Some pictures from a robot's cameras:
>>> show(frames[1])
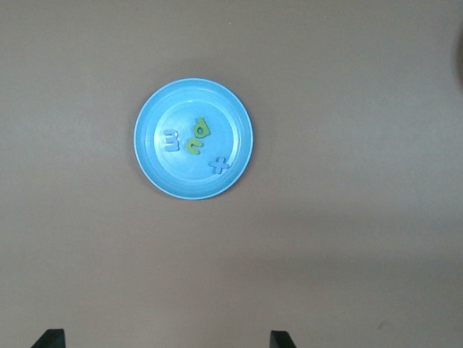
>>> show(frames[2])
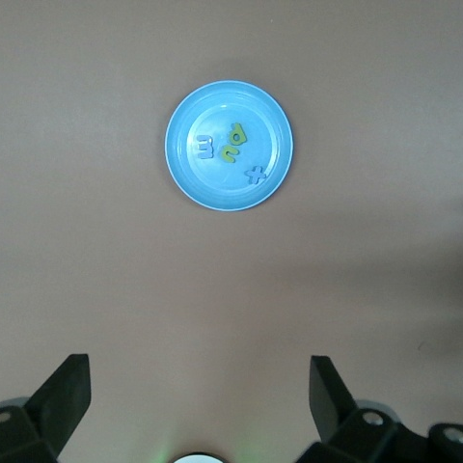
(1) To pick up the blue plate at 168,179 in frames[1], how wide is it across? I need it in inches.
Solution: My estimate is 7.9 inches.
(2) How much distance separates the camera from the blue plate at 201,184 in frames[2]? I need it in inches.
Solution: Maybe 24.0 inches.
